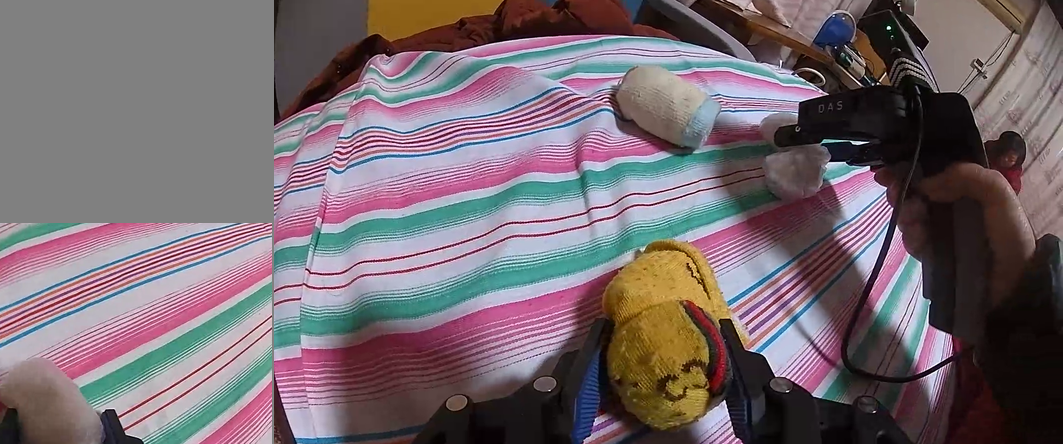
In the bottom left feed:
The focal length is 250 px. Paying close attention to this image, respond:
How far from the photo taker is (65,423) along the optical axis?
0.101 m

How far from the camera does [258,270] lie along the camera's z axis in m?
0.219

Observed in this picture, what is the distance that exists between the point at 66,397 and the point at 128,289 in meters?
0.094

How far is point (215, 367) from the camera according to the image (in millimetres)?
158

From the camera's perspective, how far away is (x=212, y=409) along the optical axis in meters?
0.144

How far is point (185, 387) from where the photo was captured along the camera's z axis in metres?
0.147

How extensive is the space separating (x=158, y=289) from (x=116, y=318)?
0.132 feet

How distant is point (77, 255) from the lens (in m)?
0.181

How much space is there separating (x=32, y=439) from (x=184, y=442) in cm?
8.2

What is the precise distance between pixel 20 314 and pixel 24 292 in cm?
1.7

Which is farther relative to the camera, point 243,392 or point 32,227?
point 32,227

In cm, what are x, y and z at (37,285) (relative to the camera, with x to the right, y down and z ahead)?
(-6.8, -3.5, 16.3)

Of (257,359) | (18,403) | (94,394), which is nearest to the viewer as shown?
(18,403)

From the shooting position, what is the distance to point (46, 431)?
0.099 meters

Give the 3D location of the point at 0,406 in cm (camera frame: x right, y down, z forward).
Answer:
(-7.4, 4.1, 12.1)

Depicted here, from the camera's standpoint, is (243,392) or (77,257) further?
(77,257)

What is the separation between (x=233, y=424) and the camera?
0.462ft

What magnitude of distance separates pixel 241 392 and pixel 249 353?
0.031 m

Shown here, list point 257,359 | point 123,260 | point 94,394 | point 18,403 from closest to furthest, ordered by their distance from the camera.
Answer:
1. point 18,403
2. point 94,394
3. point 257,359
4. point 123,260

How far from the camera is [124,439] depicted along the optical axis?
9.4 centimetres

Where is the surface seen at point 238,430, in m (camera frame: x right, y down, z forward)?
(0.068, 0.056, 0.140)

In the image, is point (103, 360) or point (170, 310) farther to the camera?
point (170, 310)

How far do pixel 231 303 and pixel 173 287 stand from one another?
5.0cm
